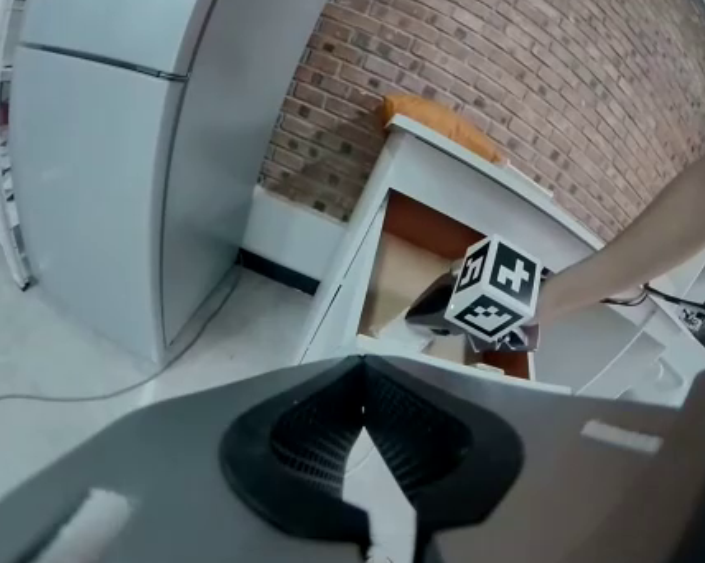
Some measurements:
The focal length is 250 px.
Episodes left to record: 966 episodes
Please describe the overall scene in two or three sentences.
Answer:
The scene is an indoor room with a patterned brick wall, a pale refrigerator-like appliance on the left and a light-coloured floor with a cable lying on it. A white cabinet with an open drawer stands against the wall, and an orange object rests on top of it. An arm extends from the right toward the drawer, while dark gripper jaws occupy the foreground.
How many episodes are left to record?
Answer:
There are 966 episodes left to record.
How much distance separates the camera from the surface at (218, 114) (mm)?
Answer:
375mm
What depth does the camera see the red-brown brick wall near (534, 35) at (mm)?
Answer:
477mm
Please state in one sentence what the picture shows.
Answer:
The picture shows a gripper's view of a room in which a person's arm, with a marker-covered cube near the hand, reaches toward an open drawer in a white cabinet.
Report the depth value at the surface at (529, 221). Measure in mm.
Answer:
326mm
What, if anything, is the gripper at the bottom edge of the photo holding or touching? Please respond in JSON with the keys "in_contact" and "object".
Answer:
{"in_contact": true, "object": "a white item between the jaws"}
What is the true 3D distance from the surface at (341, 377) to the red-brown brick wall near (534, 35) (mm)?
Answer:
1149mm
